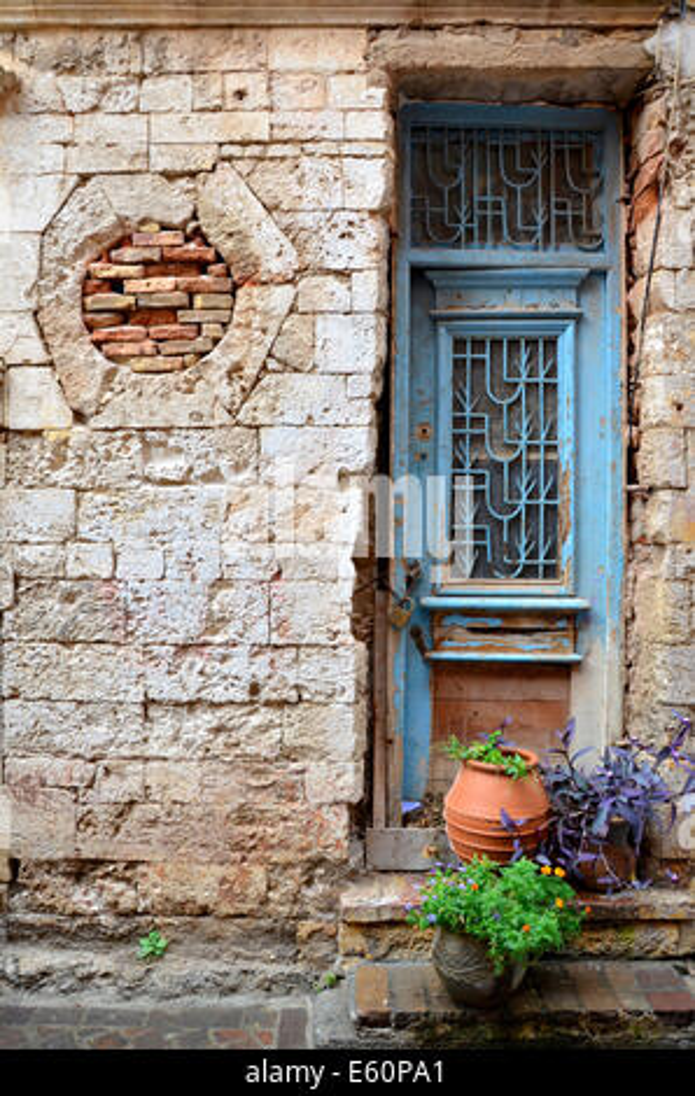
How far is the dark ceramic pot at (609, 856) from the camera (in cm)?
323.0
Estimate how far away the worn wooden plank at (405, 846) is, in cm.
343.9
